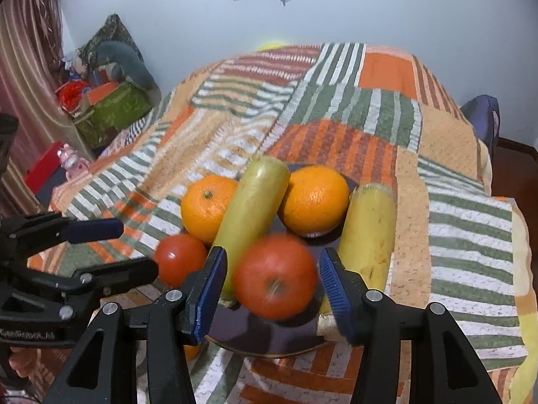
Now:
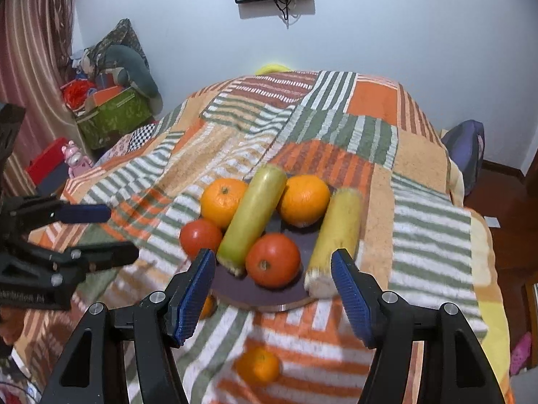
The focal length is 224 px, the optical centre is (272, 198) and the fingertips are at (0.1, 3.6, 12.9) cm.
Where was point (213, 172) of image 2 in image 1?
[202, 167]
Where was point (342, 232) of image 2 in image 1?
[371, 248]
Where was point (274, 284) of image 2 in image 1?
[279, 315]
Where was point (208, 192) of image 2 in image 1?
[189, 197]
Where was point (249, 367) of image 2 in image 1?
out of view
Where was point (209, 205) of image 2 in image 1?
[190, 214]
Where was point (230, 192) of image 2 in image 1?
[215, 196]
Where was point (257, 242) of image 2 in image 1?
[256, 256]
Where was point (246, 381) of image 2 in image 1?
out of view
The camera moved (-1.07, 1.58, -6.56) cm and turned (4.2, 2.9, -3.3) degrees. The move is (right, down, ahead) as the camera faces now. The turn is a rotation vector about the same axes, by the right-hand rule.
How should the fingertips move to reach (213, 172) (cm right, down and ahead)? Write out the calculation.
In image 1: (202, 167)
Lens distortion: small
Without the rotation = (202, 167) rotated by (-4.2, -2.9, 3.3) degrees = (191, 179)
Shift in x = 191 - 213 = -22 px
Pixels from centre = 191 - 272 = -81 px
Depth = (focal length * move right - pixels from centre * move ahead) / shift = (224 * (-1.07) - (-81) * (-6.56)) / (-22) = (-239.68 - 531.36) / (-22) = -771.04 / (-22) = 35.0 cm
Right of the camera ≈ -9.3 cm
Down from the camera ≈ -4.3 cm
Offset = (right, down, depth) - fingertips = (-9.3, -4.3, 35.0) - (0.1, 3.6, 12.9) = (-9.4, -7.9, 22.1) cm
Would closing now pinch that exact spot? no
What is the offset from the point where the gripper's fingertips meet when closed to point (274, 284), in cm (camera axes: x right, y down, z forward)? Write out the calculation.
In image 1: (279, 315)
Lens distortion: too large to triangulate
Estimated depth ≈ 18.5 cm
Right of the camera ≈ 0.3 cm
Down from the camera ≈ 7.5 cm
Offset = (right, down, depth) - fingertips = (0.3, 7.5, 18.5) - (0.1, 3.6, 12.9) = (0.2, 3.9, 5.6) cm
Would closing now pinch that exact spot? no
